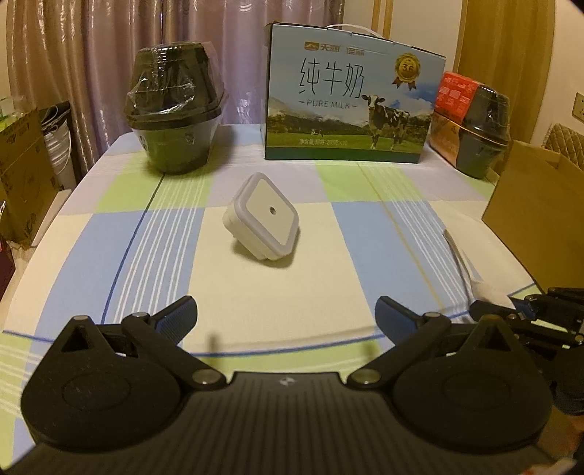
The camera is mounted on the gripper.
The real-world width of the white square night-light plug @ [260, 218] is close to 6.6 cm.
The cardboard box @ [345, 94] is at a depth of 33.8 cm.
